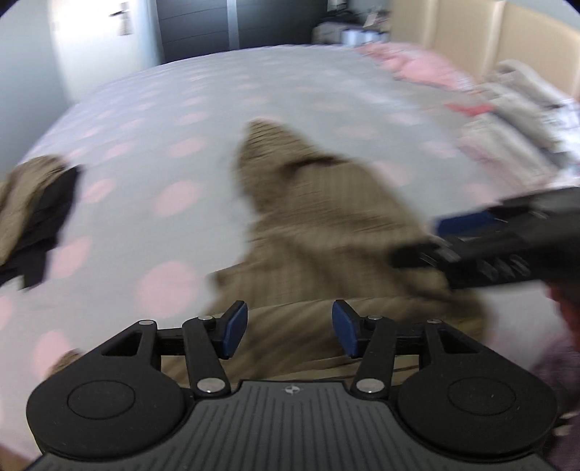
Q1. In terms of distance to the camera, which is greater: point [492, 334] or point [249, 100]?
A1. point [249, 100]

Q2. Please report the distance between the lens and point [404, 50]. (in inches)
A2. ~39 inches

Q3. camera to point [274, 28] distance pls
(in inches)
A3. ~70 inches

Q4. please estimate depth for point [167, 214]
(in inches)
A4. ~13 inches

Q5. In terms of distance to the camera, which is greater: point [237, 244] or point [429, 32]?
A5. point [429, 32]

